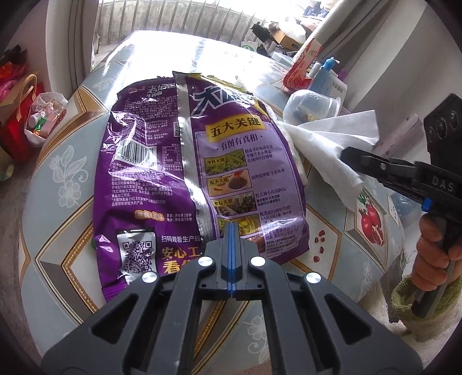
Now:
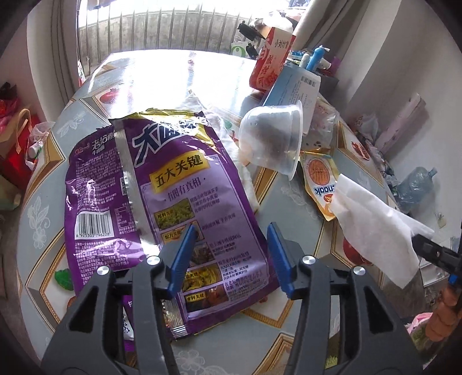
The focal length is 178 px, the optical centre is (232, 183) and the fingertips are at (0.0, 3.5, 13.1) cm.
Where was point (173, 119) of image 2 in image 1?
[231, 89]
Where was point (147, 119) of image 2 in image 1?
[210, 82]
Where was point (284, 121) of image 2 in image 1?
[324, 107]
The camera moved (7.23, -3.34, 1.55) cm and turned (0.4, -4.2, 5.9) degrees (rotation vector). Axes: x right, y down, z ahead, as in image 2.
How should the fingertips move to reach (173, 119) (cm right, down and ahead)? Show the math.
Match in image 1: (231, 89)
Lens distortion: too large to triangulate
Depth by eye ≈ 15.6 cm
Right of the camera ≈ -5.7 cm
Down from the camera ≈ -6.1 cm
From the fingertips = (right, down, depth) − fingertips = (-5.7, -6.1, 15.6) − (0.0, 3.5, 13.1) = (-5.7, -9.6, 2.5) cm
Between the fingers? no
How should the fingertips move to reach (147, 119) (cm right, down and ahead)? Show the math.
Match in image 1: (210, 82)
Lens distortion: too large to triangulate
Depth by eye ≈ 14.7 cm
Right of the camera ≈ -8.1 cm
Down from the camera ≈ -6.1 cm
From the fingertips = (right, down, depth) − fingertips = (-8.1, -6.1, 14.7) − (0.0, 3.5, 13.1) = (-8.1, -9.6, 1.6) cm
Between the fingers? no
